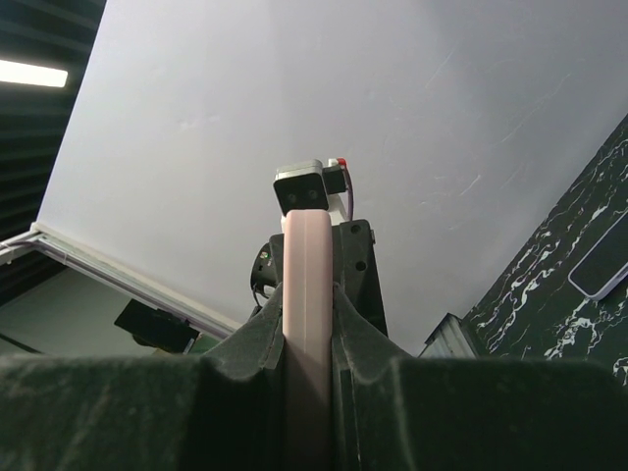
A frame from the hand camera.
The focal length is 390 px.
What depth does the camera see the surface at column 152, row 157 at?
Around 80.9 centimetres.
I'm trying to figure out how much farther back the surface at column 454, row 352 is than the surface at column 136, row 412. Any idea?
Around 76.5 centimetres.
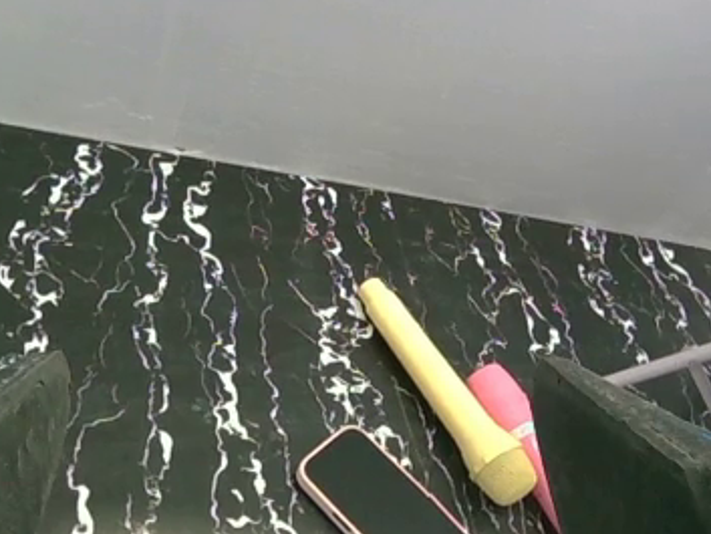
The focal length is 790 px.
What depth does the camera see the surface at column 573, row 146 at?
Around 89.9 centimetres.
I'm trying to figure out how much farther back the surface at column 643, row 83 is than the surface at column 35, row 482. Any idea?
Around 72.2 centimetres.
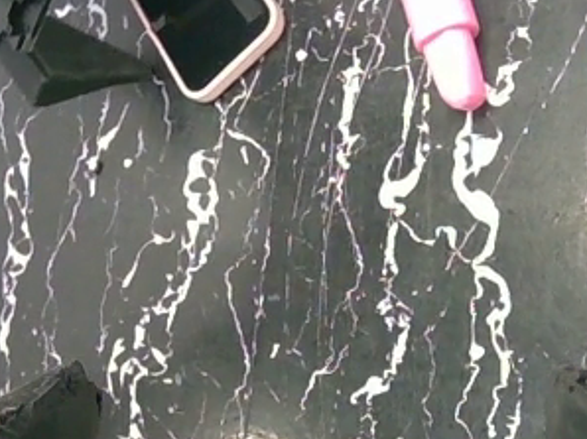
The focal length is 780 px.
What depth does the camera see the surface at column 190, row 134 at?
Around 47.7 centimetres.
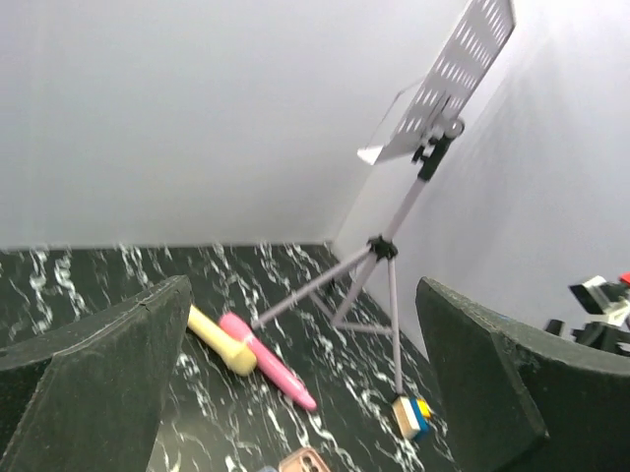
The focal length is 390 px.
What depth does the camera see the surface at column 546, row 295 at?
Around 77.6 centimetres.
